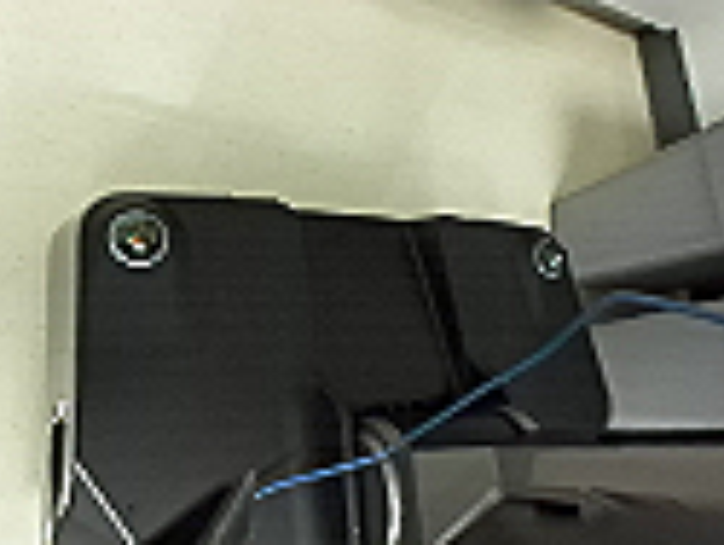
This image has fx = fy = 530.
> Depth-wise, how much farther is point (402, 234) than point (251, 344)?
The gap is 20.7 cm.
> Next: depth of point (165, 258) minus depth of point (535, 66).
I'd say -83.8 cm.
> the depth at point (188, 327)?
Roughly 47.9 cm from the viewpoint.
